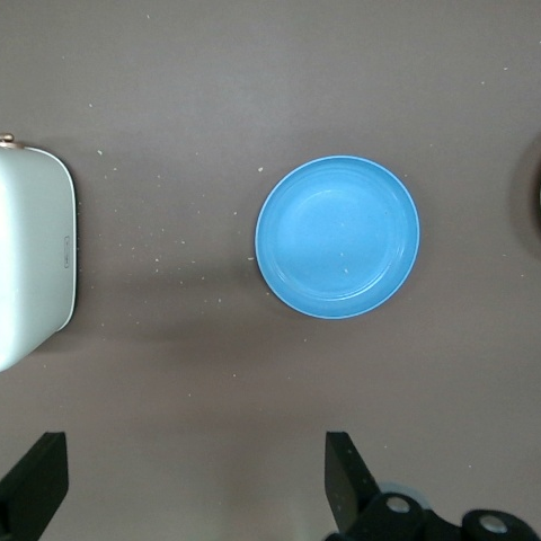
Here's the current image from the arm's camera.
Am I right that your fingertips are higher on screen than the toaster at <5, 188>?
Nope.
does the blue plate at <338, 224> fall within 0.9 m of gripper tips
Yep.
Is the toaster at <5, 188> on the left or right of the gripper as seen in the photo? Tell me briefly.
For alignment with the toaster at <5, 188>, the direction of travel is left.
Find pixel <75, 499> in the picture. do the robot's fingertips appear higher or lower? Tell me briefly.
The robot's fingertips are higher in the picture.
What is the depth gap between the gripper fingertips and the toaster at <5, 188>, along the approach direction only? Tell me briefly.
The gripper's remaining advance to be level with the toaster at <5, 188> is 23.6 cm.
